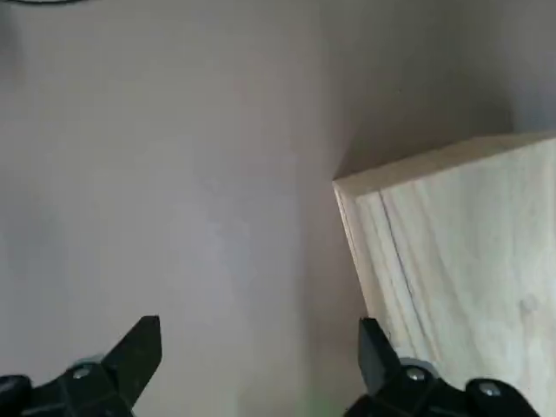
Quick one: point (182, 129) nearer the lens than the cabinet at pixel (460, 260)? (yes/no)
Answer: no
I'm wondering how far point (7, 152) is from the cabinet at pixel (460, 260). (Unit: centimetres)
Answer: 73.7 cm
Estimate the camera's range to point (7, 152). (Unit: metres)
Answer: It's about 0.590 m away.
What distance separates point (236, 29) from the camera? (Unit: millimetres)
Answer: I'd say 543 mm.
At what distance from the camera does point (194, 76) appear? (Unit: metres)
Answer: About 0.558 m.
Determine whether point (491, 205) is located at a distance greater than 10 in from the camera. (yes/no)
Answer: yes
